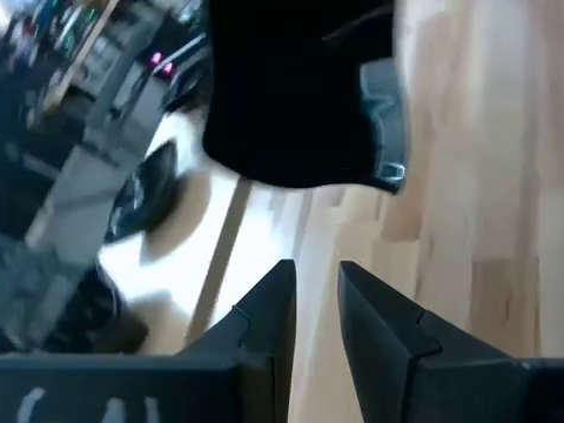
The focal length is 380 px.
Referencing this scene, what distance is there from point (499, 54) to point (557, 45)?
0.047 m

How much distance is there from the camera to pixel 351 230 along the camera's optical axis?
0.381 meters

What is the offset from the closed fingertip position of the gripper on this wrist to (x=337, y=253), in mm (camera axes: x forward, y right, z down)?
(271, 44, 22)

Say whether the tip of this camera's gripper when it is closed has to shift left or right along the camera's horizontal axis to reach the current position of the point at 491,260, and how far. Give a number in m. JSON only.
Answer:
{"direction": "right", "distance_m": 0.145}

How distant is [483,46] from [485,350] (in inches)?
15.94

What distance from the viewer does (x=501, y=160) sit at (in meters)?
0.311

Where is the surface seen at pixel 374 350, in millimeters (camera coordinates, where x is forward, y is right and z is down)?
(75, 18, 28)

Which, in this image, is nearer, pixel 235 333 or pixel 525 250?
pixel 235 333

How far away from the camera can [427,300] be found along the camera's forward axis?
11.77 inches

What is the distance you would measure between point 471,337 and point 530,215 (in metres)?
0.261

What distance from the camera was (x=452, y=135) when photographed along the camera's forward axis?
353 mm

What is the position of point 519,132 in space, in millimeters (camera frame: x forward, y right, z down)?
(311, 197, -66)

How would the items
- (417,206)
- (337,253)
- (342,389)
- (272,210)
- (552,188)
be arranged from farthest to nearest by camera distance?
(272,210), (337,253), (417,206), (342,389), (552,188)

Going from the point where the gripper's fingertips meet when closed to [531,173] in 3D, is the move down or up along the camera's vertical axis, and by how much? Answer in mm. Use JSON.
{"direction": "up", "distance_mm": 50}

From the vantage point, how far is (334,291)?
0.362 m

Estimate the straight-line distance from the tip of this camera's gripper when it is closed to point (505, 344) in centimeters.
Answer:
20.9

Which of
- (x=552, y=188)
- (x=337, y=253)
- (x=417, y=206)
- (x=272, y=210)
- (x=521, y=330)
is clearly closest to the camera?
(x=521, y=330)

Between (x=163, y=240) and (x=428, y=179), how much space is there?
0.241 m

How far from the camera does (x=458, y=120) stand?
356 mm

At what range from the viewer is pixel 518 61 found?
0.342 meters

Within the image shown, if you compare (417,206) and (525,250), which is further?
(417,206)

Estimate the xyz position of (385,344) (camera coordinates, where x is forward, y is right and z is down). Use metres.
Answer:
(0.070, 0.019, 0.025)

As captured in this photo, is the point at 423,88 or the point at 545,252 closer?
the point at 545,252

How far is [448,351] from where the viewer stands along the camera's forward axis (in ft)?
0.194

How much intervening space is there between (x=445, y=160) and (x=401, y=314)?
0.309 metres

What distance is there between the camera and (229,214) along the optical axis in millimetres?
273

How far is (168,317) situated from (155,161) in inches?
6.06
